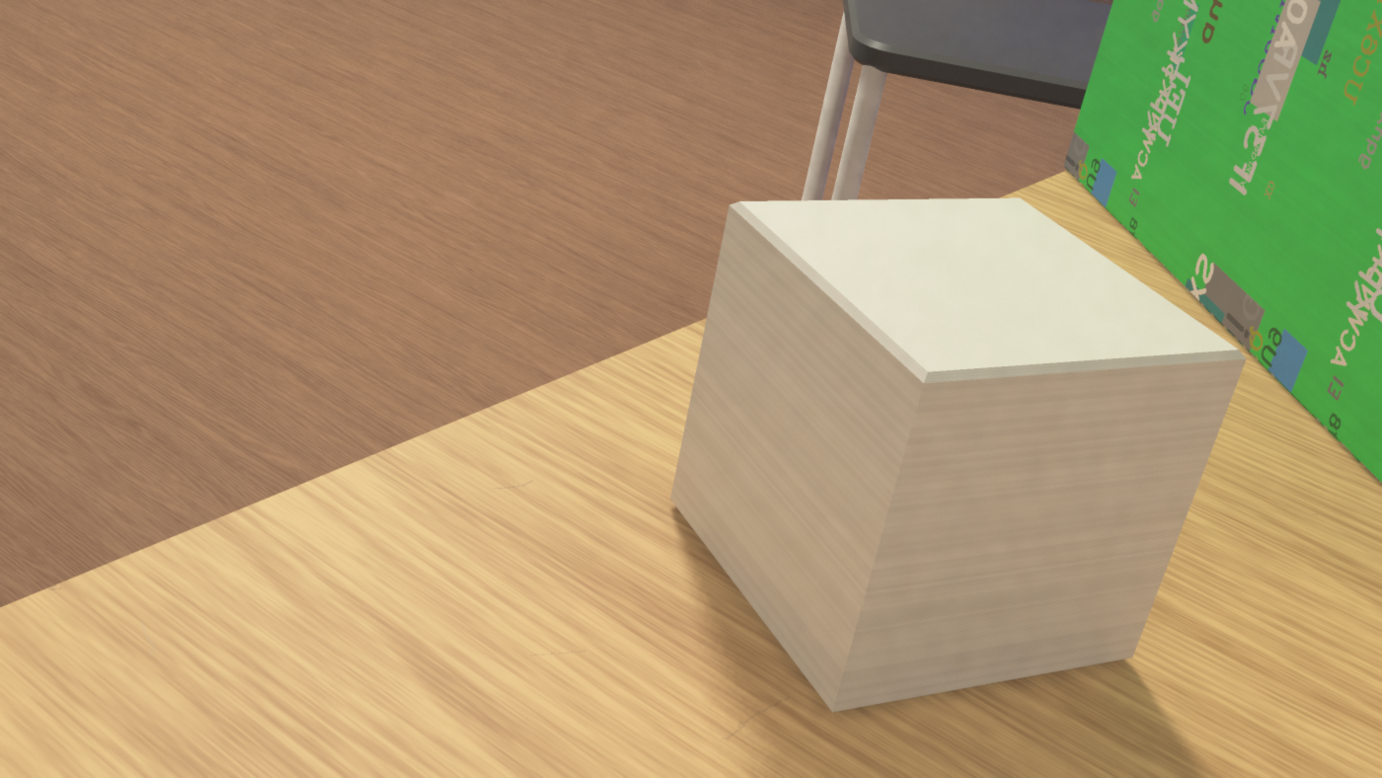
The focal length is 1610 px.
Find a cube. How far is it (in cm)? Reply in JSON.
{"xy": [942, 440], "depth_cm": 19.5}
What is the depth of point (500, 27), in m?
3.12
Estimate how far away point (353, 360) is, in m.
1.86
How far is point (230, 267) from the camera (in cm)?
201.2
